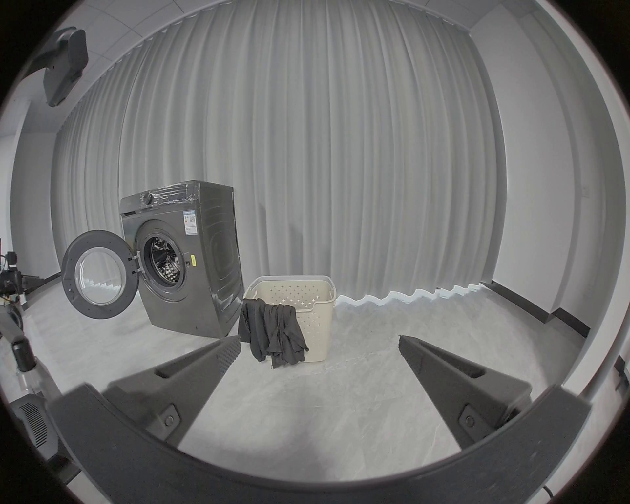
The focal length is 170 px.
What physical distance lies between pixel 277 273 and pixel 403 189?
1029 millimetres

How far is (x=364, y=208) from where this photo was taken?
1.041 metres

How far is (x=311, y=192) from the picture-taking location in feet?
3.359

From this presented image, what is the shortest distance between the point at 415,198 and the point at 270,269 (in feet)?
3.610

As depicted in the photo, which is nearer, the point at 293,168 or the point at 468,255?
the point at 293,168

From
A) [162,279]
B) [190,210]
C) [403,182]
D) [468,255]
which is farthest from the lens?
[468,255]

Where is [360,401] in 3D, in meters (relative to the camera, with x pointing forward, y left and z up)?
(0.518, -0.174, -0.585)

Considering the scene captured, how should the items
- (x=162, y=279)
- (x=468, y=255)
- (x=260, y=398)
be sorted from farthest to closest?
(x=468, y=255), (x=162, y=279), (x=260, y=398)

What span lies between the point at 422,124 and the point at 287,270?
1.402 metres

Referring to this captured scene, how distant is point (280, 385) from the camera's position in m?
0.599

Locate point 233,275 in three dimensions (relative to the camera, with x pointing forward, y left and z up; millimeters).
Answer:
(1005, 520, -148)

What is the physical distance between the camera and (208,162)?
983 mm

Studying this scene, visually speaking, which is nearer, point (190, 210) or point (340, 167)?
point (190, 210)

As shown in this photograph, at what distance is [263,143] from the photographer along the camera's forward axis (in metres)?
0.923

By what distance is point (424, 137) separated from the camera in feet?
2.911

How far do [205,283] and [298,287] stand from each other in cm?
46.6

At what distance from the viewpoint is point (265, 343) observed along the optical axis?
0.617 metres

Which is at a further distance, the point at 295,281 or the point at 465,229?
the point at 465,229

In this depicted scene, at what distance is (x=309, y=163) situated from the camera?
967 millimetres

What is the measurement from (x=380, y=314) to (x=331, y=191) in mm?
871

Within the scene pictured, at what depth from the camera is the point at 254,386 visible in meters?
0.582

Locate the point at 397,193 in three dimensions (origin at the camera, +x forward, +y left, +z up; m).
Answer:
(1.003, -0.526, 0.376)

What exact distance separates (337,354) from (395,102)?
155.7 centimetres
